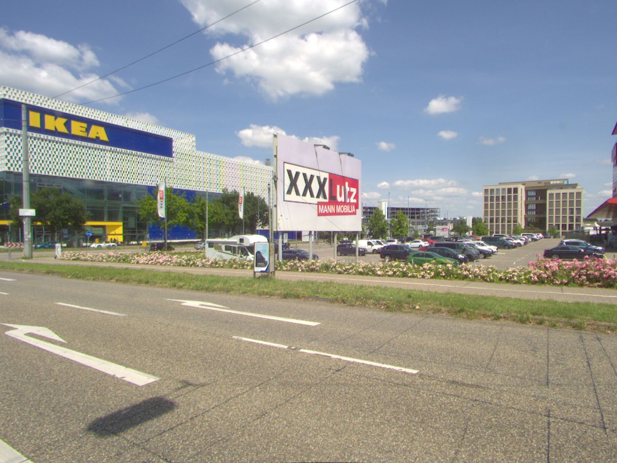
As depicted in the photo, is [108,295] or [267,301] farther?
[108,295]

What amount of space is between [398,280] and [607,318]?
253 inches

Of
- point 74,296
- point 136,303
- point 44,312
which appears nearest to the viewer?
point 44,312

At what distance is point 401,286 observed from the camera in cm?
1074

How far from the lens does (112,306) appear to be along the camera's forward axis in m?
8.68

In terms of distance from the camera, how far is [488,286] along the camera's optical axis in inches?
422

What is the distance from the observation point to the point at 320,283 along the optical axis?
1062 cm

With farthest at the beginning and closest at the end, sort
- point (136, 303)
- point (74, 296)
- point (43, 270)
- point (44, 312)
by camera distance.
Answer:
point (43, 270)
point (74, 296)
point (136, 303)
point (44, 312)

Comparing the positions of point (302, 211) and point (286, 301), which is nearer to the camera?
point (286, 301)

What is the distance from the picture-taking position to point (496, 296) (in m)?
8.48

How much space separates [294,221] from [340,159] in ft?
17.7

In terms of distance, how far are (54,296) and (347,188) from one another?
1540 centimetres

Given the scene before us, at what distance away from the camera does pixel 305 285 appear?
10151 millimetres

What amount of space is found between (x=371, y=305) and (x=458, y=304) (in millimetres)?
1848

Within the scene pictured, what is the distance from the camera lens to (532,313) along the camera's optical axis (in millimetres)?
6842

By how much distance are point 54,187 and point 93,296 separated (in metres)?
78.7

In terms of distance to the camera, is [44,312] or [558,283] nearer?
[44,312]

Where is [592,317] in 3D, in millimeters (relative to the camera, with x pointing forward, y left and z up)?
(6474, -5014, -1459)

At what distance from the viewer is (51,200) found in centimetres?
7159

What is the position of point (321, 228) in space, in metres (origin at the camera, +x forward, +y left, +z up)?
(19.91, -0.70, 0.13)

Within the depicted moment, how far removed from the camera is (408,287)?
34.1 ft

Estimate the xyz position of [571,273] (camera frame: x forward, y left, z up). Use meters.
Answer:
(10.73, -7.67, -1.18)

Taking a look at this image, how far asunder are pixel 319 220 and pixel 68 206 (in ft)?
231
